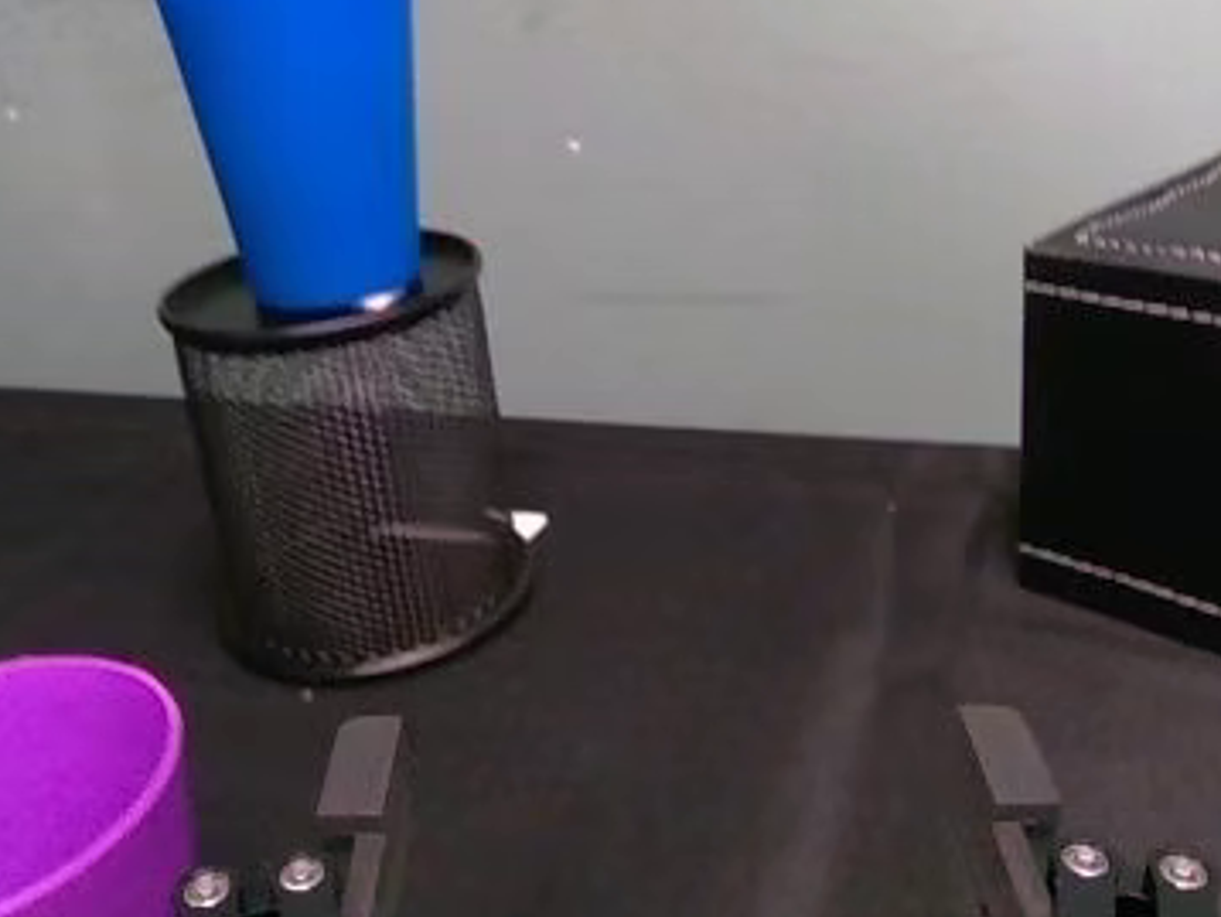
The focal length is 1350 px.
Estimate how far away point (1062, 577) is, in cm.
35.0
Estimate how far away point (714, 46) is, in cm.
70.5
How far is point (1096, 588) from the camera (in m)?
0.343
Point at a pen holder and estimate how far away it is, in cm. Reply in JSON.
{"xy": [373, 557], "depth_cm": 34.0}
